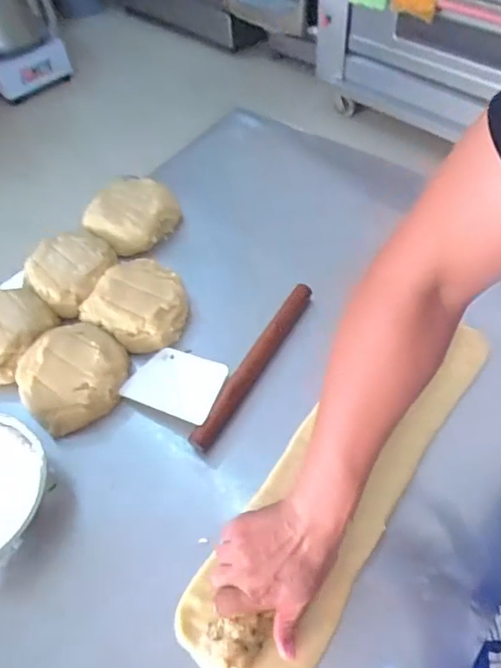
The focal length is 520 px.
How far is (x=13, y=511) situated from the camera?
608 millimetres

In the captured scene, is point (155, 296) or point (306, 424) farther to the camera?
point (155, 296)

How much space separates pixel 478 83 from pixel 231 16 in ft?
4.255

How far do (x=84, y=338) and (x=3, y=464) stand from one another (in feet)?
0.613

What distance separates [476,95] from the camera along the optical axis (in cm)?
189.2

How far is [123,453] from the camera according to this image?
26.51 inches

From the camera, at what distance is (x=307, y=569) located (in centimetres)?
48.8

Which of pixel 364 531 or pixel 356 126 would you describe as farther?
pixel 356 126

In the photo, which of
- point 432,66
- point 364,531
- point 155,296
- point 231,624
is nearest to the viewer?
point 231,624

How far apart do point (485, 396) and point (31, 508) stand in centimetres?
69.1

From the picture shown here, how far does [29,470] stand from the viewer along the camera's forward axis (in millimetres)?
614

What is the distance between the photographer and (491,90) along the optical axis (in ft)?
6.021

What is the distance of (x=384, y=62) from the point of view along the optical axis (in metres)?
1.988

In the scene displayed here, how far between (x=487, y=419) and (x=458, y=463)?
85 millimetres

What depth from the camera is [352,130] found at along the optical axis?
225.9 cm

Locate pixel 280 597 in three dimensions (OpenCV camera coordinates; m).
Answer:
(0.028, 0.246, 0.490)

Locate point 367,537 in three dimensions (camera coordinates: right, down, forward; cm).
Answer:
(12.6, 21.8, 56.3)

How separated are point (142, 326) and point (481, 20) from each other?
1.625 m

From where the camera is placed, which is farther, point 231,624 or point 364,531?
point 364,531

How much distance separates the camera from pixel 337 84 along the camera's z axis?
2.272 metres

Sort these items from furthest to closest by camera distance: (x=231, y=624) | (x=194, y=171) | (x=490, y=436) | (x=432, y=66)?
(x=432, y=66) > (x=194, y=171) > (x=490, y=436) > (x=231, y=624)

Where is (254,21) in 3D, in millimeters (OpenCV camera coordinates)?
(19, -1527, 2561)

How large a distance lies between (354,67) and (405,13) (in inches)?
14.04
